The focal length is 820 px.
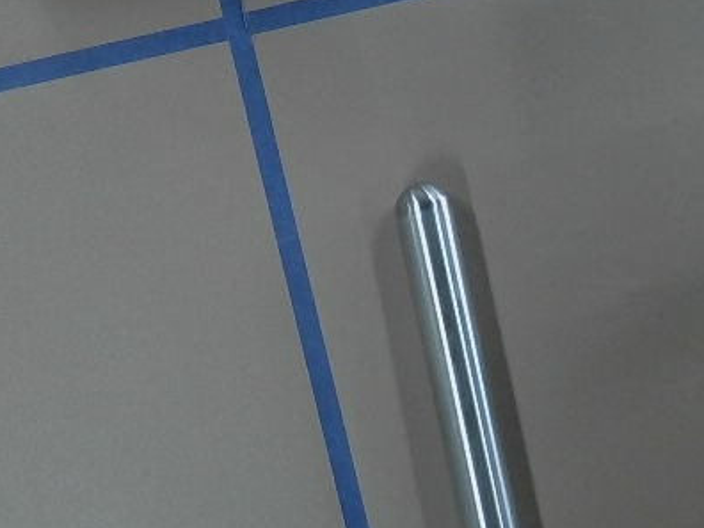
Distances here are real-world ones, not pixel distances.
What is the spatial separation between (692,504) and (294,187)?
22.6 centimetres

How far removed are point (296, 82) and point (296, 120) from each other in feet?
0.052

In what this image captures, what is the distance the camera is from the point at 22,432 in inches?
13.82

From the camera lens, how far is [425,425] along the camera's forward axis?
0.362m

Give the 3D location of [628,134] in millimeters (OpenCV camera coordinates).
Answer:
(121, -57, 364)

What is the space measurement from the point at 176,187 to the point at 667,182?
214mm

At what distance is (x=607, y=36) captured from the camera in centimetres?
36.3

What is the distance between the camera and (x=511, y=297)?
362 mm

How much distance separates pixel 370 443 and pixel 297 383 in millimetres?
42

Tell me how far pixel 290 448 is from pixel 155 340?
75mm

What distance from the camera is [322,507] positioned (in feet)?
1.180

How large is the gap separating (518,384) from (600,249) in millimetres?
69

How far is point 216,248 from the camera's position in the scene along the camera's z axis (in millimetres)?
355

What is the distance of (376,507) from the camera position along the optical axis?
36.1 centimetres

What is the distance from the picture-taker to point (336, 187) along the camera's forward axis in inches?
14.06

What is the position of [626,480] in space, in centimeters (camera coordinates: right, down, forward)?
(12.2, 9.7, 36.7)

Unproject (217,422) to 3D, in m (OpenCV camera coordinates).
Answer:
(-0.058, 0.069, 0.356)

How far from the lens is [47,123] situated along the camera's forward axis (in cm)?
34.9
